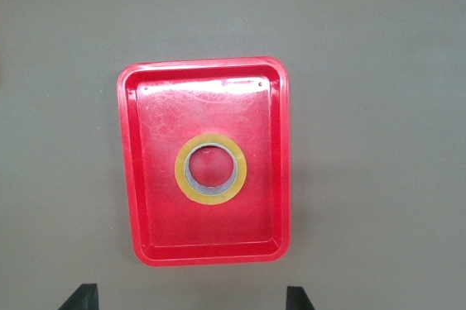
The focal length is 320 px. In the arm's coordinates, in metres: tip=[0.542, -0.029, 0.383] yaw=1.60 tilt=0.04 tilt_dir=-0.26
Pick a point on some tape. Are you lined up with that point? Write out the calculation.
Tape: pixel (202, 194)
Spot straight below the gripper: (210, 178)
Gap right in the picture ~ -0.012 m
Gap up in the picture ~ -0.018 m
Picture right, in the arm's axes = (cos(yaw), sin(yaw)) = (cos(1.60), sin(1.60)) = (-0.029, 1.000)
Picture up, in the arm's axes = (-sin(yaw), cos(yaw)) = (-1.000, -0.029)
Move = gap right * picture right + gap up * picture up = -0.012 * (-0.029, 1.000) + (-0.018) * (-1.000, -0.029) = (0.018, -0.011) m
Target = tip + move = (0.542, -0.029) + (0.018, -0.011) = (0.560, -0.040) m
Length of the move = sqrt(0.018**2 + (-0.011)**2) = 0.021 m
Lined up (within 0.02 m)? 0.021 >= 0.02, so no
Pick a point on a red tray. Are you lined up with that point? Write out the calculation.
Red tray: pixel (206, 126)
Spot straight below the gripper: (210, 178)
Gap right in the picture ~ -0.004 m
Gap up in the picture ~ 0.086 m
Picture right, in the arm's axes = (cos(yaw), sin(yaw)) = (cos(1.60), sin(1.60)) = (-0.029, 1.000)
Picture up, in the arm's axes = (-sin(yaw), cos(yaw)) = (-1.000, -0.029)
Move = gap right * picture right + gap up * picture up = -0.004 * (-0.029, 1.000) + 0.086 * (-1.000, -0.029) = (-0.086, -0.006) m
Target = tip + move = (0.542, -0.029) + (-0.086, -0.006) = (0.456, -0.035) m
Length of the move = sqrt((-0.086)**2 + (-0.006)**2) = 0.086 m
Lined up (within 0.02 m)? 0.086 >= 0.02, so no
